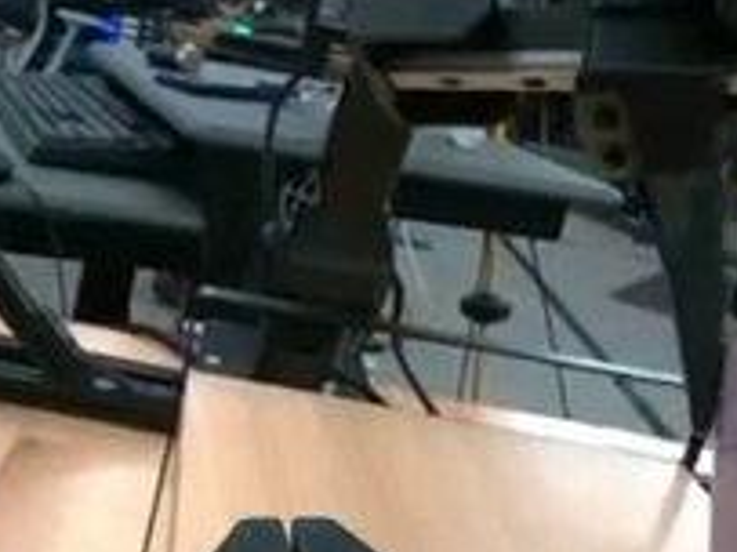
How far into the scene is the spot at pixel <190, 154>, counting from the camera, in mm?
The spot at pixel <190, 154> sits about 1163 mm away.

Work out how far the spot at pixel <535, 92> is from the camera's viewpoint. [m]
Somewhere near 0.296 m.

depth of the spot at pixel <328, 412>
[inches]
Close to 17.5 in.

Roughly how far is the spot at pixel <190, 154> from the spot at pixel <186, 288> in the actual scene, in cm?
About 14.0 cm, straight-line.

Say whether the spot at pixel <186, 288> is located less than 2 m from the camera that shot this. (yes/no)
Yes

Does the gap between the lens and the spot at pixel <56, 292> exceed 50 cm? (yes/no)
Yes

